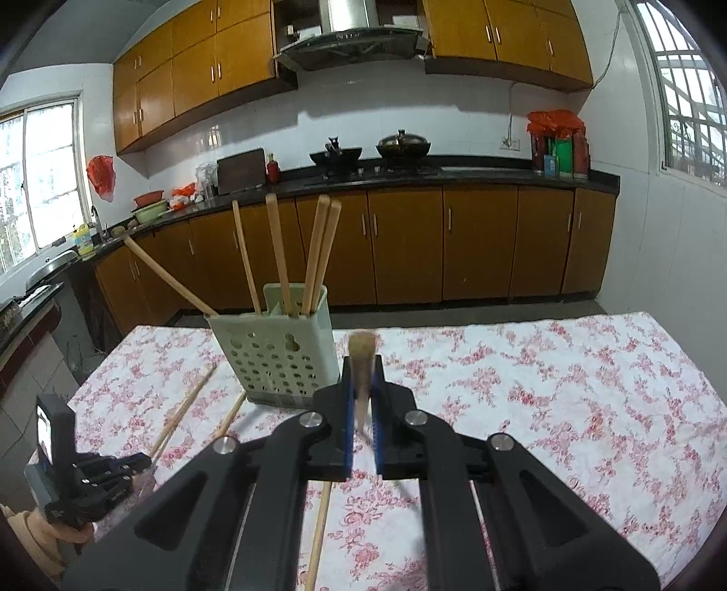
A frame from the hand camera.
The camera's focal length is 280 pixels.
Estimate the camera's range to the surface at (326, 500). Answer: I'd estimate 0.22 m.
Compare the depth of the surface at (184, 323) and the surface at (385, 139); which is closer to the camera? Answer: Pretty sure it's the surface at (385, 139).
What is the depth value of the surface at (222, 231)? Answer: Roughly 1.49 m.
